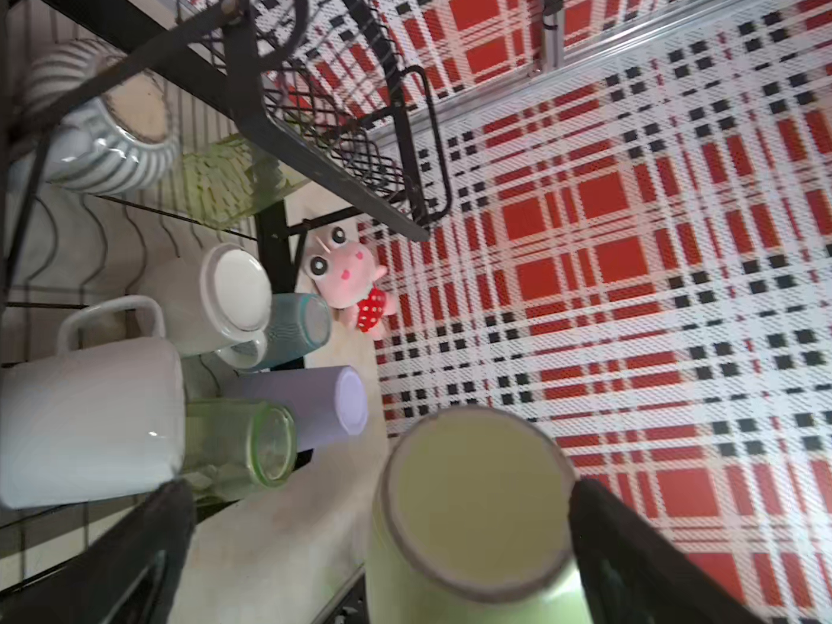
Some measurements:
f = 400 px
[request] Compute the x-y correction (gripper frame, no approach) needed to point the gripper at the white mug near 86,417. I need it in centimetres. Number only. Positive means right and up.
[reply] (-16.4, -7.9)
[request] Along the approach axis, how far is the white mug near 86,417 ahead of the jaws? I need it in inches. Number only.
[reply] 4.1
